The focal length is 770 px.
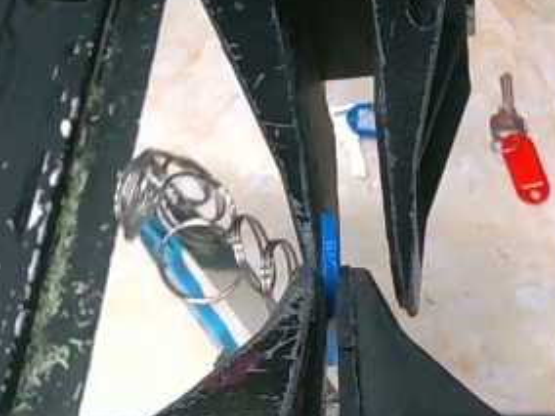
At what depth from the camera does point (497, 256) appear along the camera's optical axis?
1.477ft

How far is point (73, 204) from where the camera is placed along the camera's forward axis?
1.591ft

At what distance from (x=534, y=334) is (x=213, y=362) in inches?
7.17

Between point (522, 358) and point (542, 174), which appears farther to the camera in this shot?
point (542, 174)

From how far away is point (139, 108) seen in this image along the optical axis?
510mm

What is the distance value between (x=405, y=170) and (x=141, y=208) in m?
0.30

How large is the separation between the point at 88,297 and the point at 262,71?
30.4cm

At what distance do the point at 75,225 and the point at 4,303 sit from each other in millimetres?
60

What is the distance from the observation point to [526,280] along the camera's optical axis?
44.3 cm

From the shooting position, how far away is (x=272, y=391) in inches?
3.55

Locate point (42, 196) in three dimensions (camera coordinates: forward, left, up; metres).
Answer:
(0.478, 0.140, 0.007)

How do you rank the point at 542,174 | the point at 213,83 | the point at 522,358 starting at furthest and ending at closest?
the point at 213,83, the point at 542,174, the point at 522,358

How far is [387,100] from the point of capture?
0.599ft

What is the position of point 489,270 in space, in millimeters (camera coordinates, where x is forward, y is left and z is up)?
(447, -126, -37)

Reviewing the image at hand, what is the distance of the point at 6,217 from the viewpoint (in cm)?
47.2

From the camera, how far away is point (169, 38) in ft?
1.72

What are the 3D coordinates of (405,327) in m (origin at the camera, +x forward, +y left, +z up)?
(0.435, -0.074, -0.068)

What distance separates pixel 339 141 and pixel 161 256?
131 mm

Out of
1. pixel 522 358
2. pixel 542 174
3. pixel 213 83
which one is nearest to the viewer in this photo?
pixel 522 358

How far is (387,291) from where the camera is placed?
0.45 m

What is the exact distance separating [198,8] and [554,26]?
248mm

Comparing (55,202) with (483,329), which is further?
(55,202)
